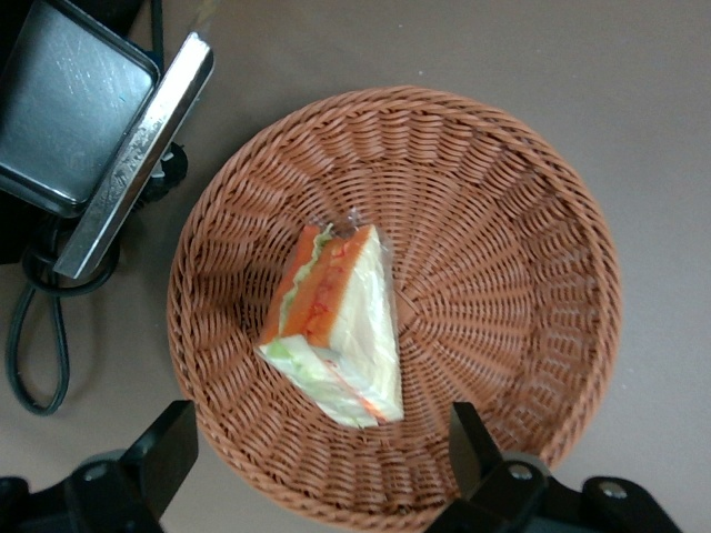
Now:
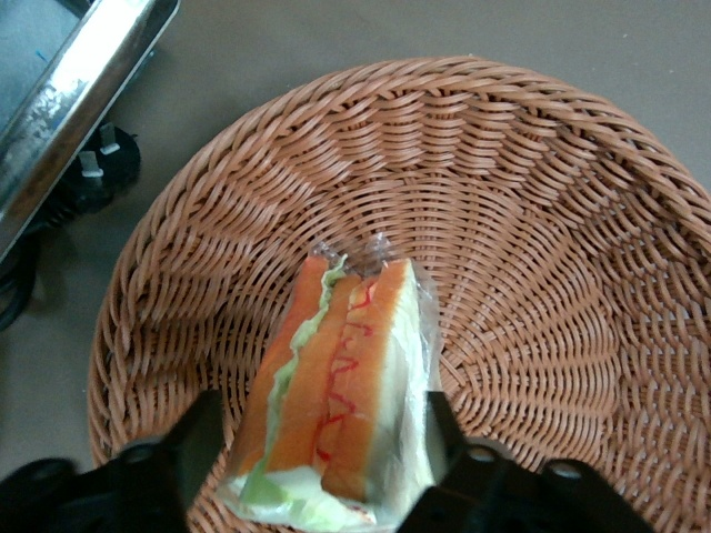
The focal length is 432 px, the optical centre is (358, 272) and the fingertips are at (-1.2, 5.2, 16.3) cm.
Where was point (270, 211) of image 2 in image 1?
[278, 195]
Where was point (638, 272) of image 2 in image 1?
[540, 229]
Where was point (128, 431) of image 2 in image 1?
[193, 343]
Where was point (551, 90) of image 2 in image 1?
[465, 106]
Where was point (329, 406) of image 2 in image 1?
[314, 309]
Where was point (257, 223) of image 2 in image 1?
[270, 204]
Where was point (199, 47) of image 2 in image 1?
[223, 78]
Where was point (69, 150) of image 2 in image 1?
[152, 165]
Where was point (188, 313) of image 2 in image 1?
[226, 267]
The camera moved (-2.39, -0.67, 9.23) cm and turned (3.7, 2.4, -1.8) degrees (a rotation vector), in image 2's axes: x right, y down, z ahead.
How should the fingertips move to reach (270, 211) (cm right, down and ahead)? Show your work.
Match in image 1: (278, 195)
Lens distortion: small
Without the rotation = (278, 195) rotated by (-3.7, -2.4, 1.8) degrees = (262, 220)
Disparity in y = 220 - 211 = 9 px, too small to triangulate
Estimated depth ≈ 21.0 cm
Right of the camera = (x - centre x) * depth / focal length = (270 - 358) * 21.0 / 432 = -4.3 cm
Down from the camera = (y - centre y) * depth / focal length = (211 - 272) * 21.0 / 432 = -3.0 cm
From the fingertips = (right, down, depth) - fingertips = (-4.3, -3.0, 21.0) - (-1.2, 5.2, 16.3) = (-3.1, -8.2, 4.7) cm
Is that point where the fingertips would close? no
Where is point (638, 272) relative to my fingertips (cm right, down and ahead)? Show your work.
Match in image 1: (540, 229)
Lens distortion: small
Without the rotation = (540, 229) rotated by (-3.7, -2.4, 1.8) degrees = (519, 263)
Disparity in x = 519 - 638 = -119 px
Pixels from centre = 519 - 358 = 161 px
Depth = (focal length * move right - pixels from centre * move ahead) / disparity = (432 * (-2.39) - 161 * 9.23) / (-119) = (-1032.48 - 1486.03) / (-119) = -2518.51 / (-119) = 21.2 cm
Right of the camera ≈ 13.9 cm
Down from the camera ≈ 0.0 cm
From the fingertips = (right, down, depth) - fingertips = (13.9, 0.0, 21.2) - (-1.2, 5.2, 16.3) = (15.1, -5.2, 4.9) cm
Is that point where the fingertips would close? no
